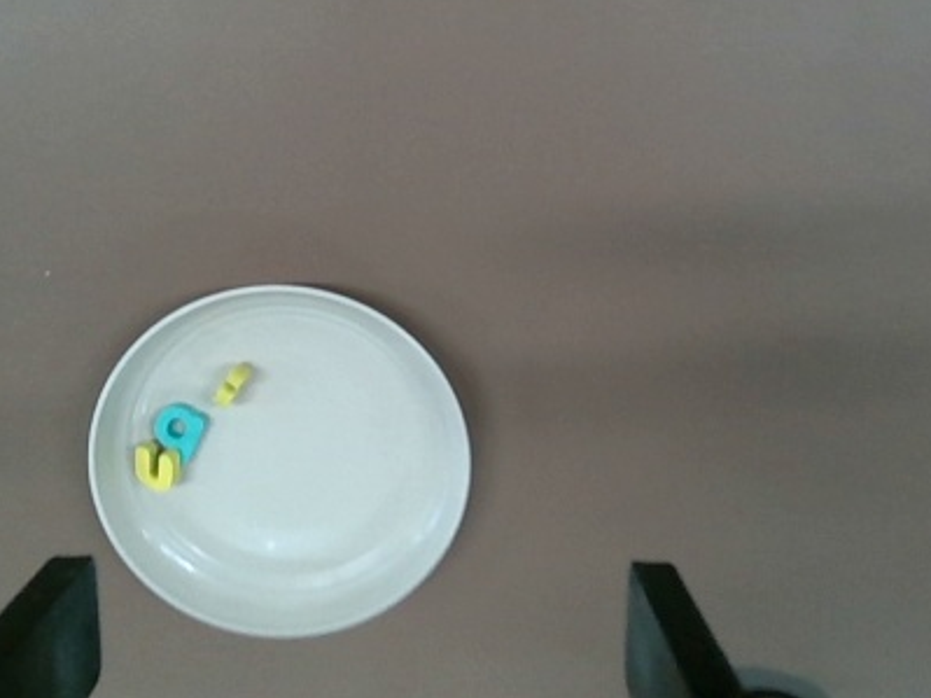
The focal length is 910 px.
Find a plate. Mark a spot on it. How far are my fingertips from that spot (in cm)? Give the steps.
Where the fingertips would meet: at (371, 582), depth ~ 16.4 cm
Plate: at (318, 505), depth ~ 50.1 cm
Forward = object depth - fingertip depth = 50.1 - 16.4 = 33.7 cm
Right of the fingertips ~ -5.1 cm
Down from the fingertips ~ 8.0 cm
Total distance = sqrt(forward**2 + right**2 + down**2) = sqrt(33.7**2 + (-5.1)**2 + 8.0**2) = 35.0 cm
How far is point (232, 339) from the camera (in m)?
0.478
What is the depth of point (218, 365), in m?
0.481
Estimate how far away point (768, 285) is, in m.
0.487
